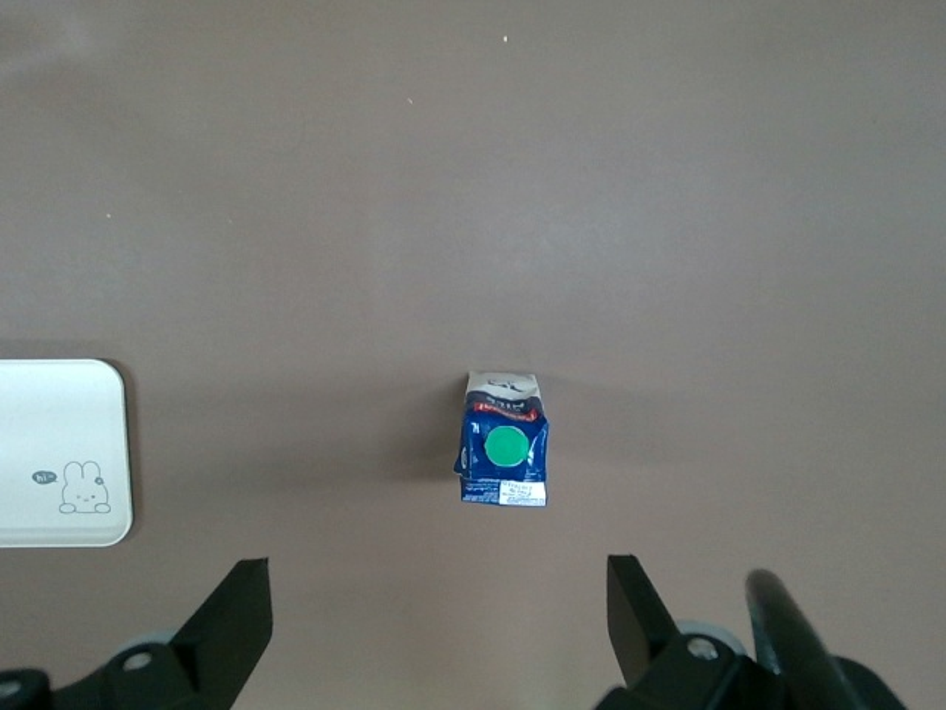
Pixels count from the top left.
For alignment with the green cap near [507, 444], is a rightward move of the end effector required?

Yes.

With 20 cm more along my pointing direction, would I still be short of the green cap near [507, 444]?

Yes.

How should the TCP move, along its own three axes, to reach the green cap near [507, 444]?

Right by 3.8 cm, down by 4.2 cm, forward by 28.4 cm.

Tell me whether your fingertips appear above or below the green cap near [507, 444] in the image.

Below.

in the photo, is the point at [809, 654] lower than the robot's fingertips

Yes.

